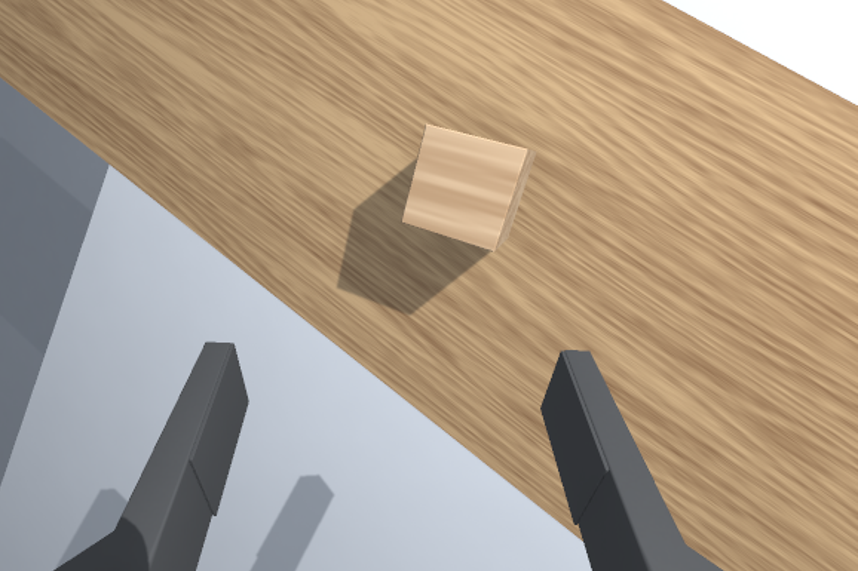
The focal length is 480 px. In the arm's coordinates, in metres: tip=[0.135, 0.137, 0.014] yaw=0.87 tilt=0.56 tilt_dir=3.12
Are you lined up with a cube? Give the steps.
Cube: at (466, 187)
Going straight down, the gripper lands at: (480, 280)
Offset right in the image ~ -0.001 m
Offset up in the image ~ 0.044 m
Image right, in the arm's axes = (cos(yaw), sin(yaw)) = (cos(0.87), sin(0.87)) = (0.645, 0.764)
Image up, in the arm's axes = (-sin(yaw), cos(yaw)) = (-0.764, 0.645)
Move = offset right * image right + offset up * image up = -0.001 * (0.645, 0.764) + 0.044 * (-0.764, 0.645) = (-0.034, 0.028) m
New position = tip + move = (0.135, 0.137) + (-0.034, 0.028) = (0.101, 0.165) m
Length of the move = sqrt((-0.034)**2 + 0.028**2) = 0.044 m
Lined up (within 0.02 m)? 0.044 >= 0.02, so no
